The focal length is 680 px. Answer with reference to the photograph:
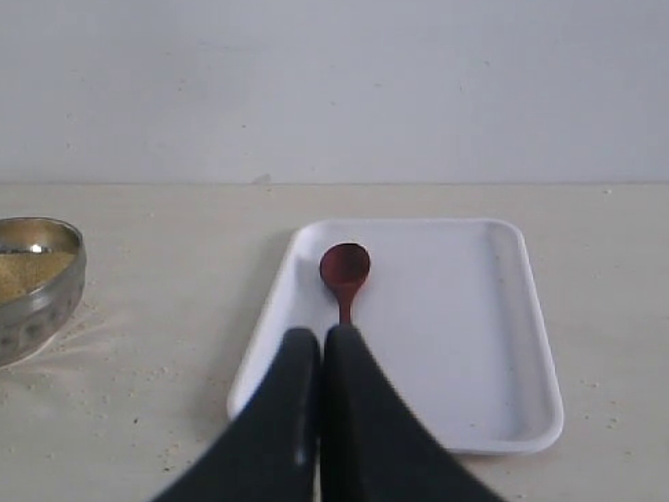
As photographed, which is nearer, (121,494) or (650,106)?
(121,494)

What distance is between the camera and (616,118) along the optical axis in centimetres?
62.1

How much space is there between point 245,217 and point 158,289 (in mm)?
133

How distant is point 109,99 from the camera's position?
696 mm

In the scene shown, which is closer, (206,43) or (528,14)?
(528,14)

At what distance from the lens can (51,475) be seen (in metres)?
0.397

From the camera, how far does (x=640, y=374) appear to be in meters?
0.432

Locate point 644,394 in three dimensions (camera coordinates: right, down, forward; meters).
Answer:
(0.184, 0.084, 0.417)

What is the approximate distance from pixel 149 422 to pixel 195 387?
0.038 metres

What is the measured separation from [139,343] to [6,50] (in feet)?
1.257

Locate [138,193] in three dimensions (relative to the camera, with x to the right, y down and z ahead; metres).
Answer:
(-0.214, -0.063, 0.732)

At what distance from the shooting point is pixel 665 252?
0.550 m

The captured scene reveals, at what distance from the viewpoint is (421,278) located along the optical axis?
542 mm

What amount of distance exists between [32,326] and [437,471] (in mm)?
437

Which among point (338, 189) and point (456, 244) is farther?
point (338, 189)

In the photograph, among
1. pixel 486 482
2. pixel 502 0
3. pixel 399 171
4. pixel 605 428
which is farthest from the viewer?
pixel 399 171

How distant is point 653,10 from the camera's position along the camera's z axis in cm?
56.1

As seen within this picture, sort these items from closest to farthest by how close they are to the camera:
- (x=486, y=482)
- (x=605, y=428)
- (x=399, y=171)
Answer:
(x=486, y=482)
(x=605, y=428)
(x=399, y=171)

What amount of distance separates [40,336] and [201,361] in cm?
11.1

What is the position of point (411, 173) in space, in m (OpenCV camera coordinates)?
(0.079, -0.079, 0.688)

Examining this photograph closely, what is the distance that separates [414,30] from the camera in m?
0.602

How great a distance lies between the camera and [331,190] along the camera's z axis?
70.1 cm

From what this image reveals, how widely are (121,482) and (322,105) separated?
39.8cm
